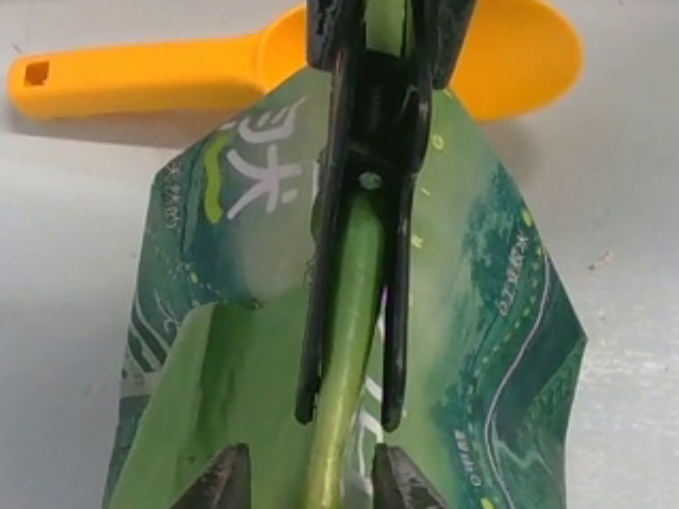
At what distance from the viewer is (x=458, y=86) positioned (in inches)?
13.24

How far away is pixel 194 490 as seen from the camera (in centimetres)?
11.3

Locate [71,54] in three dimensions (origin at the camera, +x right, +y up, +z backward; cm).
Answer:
(-11.2, 8.3, -35.4)

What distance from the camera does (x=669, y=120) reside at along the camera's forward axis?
0.370 metres

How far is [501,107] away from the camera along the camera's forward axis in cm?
32.3

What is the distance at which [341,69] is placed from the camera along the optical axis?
14.9cm

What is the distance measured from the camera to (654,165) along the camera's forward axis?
362mm

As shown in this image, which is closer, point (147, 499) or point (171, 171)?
point (147, 499)

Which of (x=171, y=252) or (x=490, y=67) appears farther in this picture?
(x=490, y=67)

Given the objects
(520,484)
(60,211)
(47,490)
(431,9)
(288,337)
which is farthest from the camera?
(60,211)

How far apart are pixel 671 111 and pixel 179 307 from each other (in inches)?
9.87

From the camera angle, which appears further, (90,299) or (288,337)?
(90,299)

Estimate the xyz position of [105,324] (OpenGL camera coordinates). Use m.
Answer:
(-0.097, -0.029, -0.339)

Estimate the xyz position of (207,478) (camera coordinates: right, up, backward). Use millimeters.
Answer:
(-19, -33, -119)

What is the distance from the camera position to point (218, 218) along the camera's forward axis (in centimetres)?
21.1

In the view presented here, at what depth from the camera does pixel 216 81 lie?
1.120ft

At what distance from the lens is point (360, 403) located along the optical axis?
0.482ft

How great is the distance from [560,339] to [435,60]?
0.126 metres

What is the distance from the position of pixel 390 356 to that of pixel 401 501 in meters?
0.043

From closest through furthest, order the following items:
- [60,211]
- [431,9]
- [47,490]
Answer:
[431,9]
[47,490]
[60,211]

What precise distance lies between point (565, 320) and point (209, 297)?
10.7cm

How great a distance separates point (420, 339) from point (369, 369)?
0.044 m

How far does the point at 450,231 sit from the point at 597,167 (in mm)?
175
